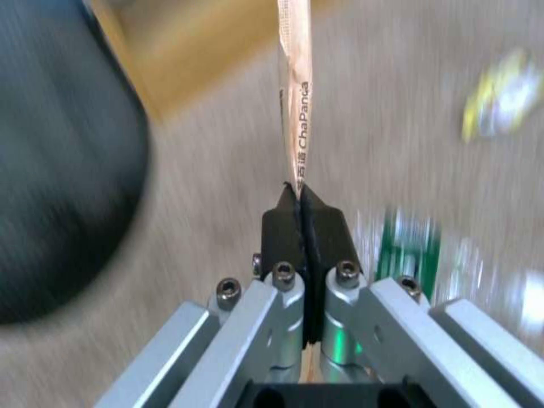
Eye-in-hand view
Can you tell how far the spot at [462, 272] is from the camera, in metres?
0.300 m
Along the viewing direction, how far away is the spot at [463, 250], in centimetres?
31.0 cm
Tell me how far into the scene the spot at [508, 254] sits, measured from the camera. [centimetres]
29.5 cm
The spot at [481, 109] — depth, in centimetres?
38.7 cm
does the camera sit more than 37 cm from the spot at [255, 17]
Yes
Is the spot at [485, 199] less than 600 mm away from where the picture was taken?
Yes
